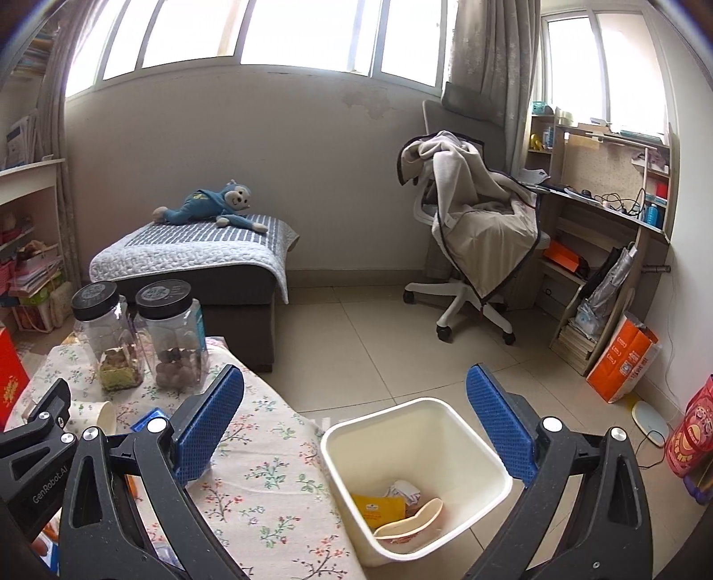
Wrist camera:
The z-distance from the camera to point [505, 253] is 81 cm.
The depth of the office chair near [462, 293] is 117 cm.
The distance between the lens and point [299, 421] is 36 cm.
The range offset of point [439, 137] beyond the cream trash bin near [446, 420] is 52 cm.
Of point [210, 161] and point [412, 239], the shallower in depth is point [210, 161].
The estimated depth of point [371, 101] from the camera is 104 cm.
